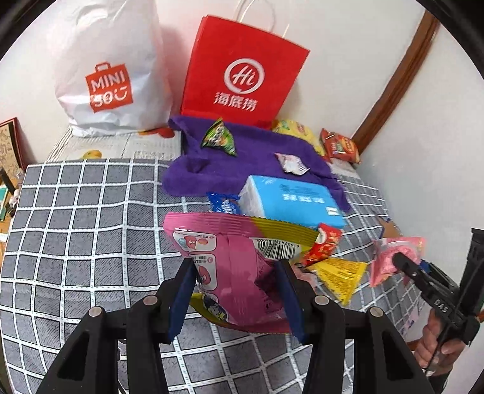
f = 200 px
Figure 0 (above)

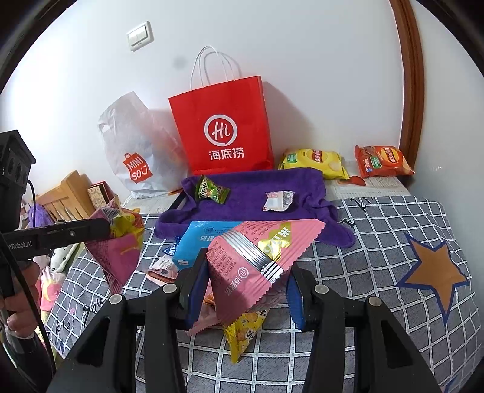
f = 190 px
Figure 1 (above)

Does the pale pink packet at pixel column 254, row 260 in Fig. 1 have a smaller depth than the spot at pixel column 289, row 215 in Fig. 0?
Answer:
yes
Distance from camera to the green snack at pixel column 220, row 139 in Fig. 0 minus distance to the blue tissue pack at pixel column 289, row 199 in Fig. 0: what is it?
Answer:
0.101 m
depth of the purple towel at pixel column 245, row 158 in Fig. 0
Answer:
0.401 m
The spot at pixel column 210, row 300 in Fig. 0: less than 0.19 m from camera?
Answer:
yes
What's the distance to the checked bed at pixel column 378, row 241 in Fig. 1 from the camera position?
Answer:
0.264 m
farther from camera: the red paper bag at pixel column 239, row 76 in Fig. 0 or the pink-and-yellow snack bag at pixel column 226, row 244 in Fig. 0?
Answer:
the red paper bag
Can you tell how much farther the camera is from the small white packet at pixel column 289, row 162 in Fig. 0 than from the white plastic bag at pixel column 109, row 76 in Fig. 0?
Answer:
0.176 m
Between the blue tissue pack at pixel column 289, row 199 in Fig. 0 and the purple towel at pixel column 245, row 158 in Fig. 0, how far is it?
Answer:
0.170 m
